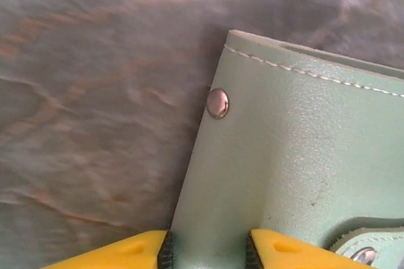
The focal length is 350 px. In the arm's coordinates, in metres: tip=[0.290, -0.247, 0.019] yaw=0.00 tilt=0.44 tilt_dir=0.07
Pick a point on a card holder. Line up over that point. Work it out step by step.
Card holder: pixel (323, 160)
Going straight down, the gripper lands at: (207, 245)
Offset right in the image ~ 0.025 m
Offset up in the image ~ 0.026 m
Image right, in the arm's axes = (cos(yaw), sin(yaw)) = (cos(0.00), sin(0.00)) = (1.000, 0.000)
Image up, in the arm's axes = (-sin(yaw), cos(yaw)) = (0.000, 1.000)
Move = offset right * image right + offset up * image up = 0.025 * (1.000, 0.000) + 0.026 * (0.000, 1.000) = (0.025, 0.026) m
Target = tip + move = (0.290, -0.247) + (0.025, 0.026) = (0.315, -0.221) m
Length of the move = sqrt(0.025**2 + 0.026**2) = 0.036 m
Lined up to begin with (within 0.02 m)? 0.036 >= 0.02, so no
